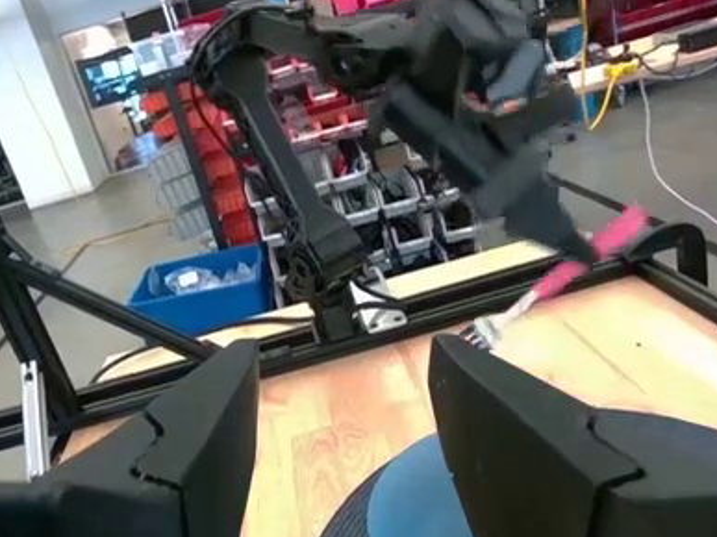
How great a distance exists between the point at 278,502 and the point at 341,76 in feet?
1.253

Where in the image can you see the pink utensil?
(556,280)

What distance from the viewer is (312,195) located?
69.9cm

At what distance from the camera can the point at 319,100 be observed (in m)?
2.286

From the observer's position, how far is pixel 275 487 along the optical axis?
0.559m

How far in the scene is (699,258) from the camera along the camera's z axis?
30.09 inches

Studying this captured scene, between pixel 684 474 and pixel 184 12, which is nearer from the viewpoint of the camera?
pixel 684 474

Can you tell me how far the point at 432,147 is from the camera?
0.485 meters

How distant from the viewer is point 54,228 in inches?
194.84

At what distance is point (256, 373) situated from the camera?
3.64 inches

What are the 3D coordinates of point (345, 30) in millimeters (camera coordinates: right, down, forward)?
(-12, -202, 505)

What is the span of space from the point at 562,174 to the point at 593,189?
1.362 ft

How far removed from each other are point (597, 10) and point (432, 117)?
4.969m

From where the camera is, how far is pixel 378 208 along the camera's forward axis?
2388 millimetres

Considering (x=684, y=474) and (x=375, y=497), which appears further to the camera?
(x=375, y=497)

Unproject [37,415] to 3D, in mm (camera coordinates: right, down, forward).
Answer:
(-374, 173, 659)

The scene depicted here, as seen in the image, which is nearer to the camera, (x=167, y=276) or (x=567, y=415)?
(x=567, y=415)

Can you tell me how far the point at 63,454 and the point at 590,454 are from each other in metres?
0.751
